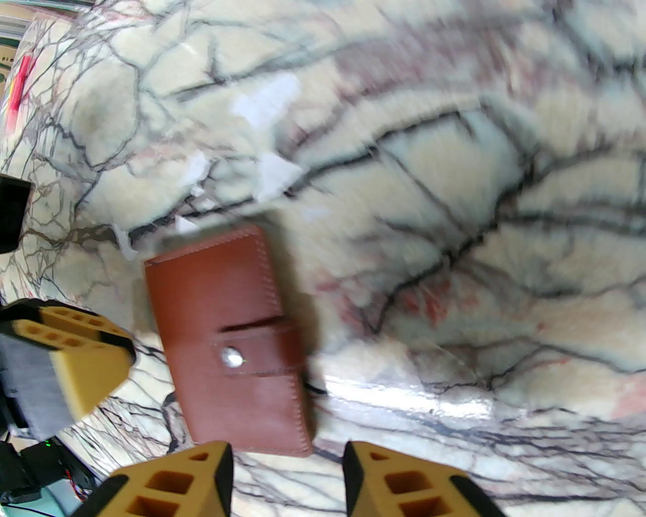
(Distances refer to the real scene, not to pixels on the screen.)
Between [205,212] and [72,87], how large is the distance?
219mm

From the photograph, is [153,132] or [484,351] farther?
[153,132]

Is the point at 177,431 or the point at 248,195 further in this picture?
the point at 177,431

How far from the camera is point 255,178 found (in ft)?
0.48

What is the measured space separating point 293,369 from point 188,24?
0.656 feet

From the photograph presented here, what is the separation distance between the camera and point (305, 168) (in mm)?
136

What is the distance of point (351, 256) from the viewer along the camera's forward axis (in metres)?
0.13

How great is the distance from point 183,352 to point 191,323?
1.7 centimetres

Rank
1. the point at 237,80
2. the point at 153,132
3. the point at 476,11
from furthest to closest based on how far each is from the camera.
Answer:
the point at 153,132 > the point at 237,80 > the point at 476,11

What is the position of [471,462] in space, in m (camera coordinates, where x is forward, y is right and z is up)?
(0.112, 0.079, -0.089)

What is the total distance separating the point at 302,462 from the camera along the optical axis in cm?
15.0

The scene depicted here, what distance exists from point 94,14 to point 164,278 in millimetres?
293

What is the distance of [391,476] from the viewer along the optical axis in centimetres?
6.3

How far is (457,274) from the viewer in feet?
0.37

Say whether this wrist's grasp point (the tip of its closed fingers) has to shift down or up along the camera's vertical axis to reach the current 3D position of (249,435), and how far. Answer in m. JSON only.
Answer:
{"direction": "down", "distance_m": 0.034}

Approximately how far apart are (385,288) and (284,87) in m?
0.10

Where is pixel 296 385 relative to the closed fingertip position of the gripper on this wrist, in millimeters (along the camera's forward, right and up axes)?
(43, 0, -2)

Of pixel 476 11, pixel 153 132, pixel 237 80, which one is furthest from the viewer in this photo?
pixel 153 132

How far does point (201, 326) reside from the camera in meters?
0.15

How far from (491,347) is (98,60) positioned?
12.72 inches

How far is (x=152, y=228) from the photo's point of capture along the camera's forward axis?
180 millimetres

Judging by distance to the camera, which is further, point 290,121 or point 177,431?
point 177,431

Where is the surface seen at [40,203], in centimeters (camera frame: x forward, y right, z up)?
(25.9, -24.8, 5.7)

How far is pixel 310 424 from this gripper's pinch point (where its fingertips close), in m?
0.06

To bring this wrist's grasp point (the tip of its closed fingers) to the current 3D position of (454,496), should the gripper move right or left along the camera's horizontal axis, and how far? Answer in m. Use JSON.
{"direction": "right", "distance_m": 0.032}

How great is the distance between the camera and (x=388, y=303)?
126 millimetres

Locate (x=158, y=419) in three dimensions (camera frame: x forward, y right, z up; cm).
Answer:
(19.7, -9.0, -10.7)
